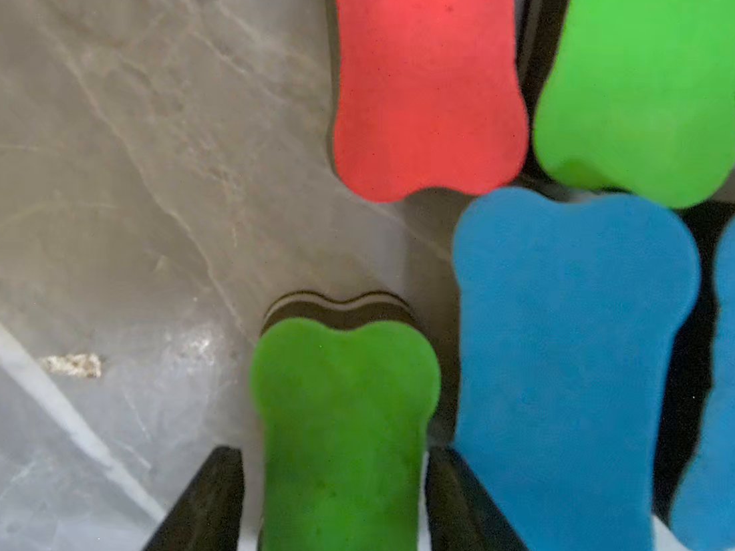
**How far into the scene is the green eraser @ (341, 386), counting from the camera?
[a] 93 millimetres [b] 51 millimetres**
[a]

**Which of point (516, 269) and point (423, 321) is the camera farther from?
[a] point (516, 269) [b] point (423, 321)**
[b]

**Quick one: depth of point (639, 280)?
[a] 136 millimetres [b] 200 millimetres [c] 92 millimetres [d] 63 millimetres**
[c]

**Could you estimate how far point (544, 443) is from the camera?
[a] 35 millimetres [b] 98 millimetres [c] 21 millimetres [d] 59 millimetres**
[b]

**camera to point (93, 65) distance pls
[a] 168 millimetres [b] 94 millimetres**
[b]

**What's the distance from my viewpoint to point (639, 478)?
[a] 99 millimetres [b] 52 millimetres [c] 361 millimetres [d] 189 millimetres**
[a]

